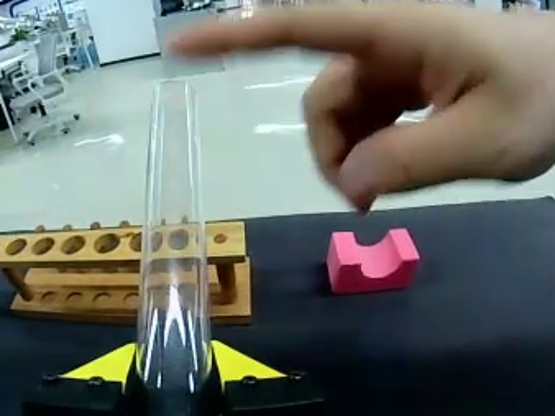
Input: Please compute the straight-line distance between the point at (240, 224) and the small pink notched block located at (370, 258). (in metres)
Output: Close to 0.133 m.
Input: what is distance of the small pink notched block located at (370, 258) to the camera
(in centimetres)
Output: The camera is 31.4 cm from the small pink notched block located at (370, 258).
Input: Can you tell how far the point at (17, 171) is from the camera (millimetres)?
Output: 2035 mm, roughly.
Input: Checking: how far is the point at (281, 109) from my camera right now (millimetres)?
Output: 2761 mm.
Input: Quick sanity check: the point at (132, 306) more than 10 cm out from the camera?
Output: yes
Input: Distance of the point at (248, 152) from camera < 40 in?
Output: no
